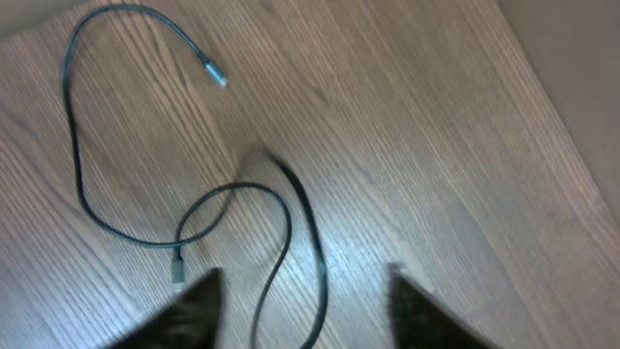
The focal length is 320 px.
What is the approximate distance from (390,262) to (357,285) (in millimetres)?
47

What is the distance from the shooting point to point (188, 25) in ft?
1.124

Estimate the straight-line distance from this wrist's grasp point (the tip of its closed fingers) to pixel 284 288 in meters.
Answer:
0.269

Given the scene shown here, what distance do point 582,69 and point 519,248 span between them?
21.6cm

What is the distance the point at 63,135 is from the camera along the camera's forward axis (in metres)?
0.322

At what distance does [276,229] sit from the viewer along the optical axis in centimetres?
34.8

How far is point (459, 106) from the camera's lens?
1.247ft

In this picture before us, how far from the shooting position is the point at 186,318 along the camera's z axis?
6.8 cm

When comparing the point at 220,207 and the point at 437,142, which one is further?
the point at 437,142

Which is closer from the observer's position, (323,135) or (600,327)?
(323,135)

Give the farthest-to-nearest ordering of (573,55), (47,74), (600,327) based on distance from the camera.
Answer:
(600,327) > (573,55) > (47,74)

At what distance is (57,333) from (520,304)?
1.703 feet

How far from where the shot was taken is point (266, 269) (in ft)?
1.132

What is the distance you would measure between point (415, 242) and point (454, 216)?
59mm

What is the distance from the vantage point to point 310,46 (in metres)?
0.360

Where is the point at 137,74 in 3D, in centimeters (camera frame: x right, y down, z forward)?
(-18.6, -10.8, 33.4)

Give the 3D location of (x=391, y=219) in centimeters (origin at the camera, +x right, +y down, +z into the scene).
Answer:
(9.4, 5.2, 36.5)

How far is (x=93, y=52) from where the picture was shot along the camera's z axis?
32.9 centimetres

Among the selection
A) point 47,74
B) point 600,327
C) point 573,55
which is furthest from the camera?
point 600,327

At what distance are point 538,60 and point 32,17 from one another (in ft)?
1.868

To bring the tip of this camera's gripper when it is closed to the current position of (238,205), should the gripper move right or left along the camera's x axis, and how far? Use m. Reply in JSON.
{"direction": "left", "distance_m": 0.078}

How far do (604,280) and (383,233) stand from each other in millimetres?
301

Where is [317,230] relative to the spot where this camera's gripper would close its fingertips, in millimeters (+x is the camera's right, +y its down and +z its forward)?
(8, 28, 259)

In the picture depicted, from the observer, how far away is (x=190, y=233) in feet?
1.102

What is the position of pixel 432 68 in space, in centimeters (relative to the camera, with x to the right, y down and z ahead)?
(14.6, -12.9, 37.8)

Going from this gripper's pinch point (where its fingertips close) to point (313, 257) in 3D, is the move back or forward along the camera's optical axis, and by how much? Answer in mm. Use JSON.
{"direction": "forward", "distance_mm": 257}
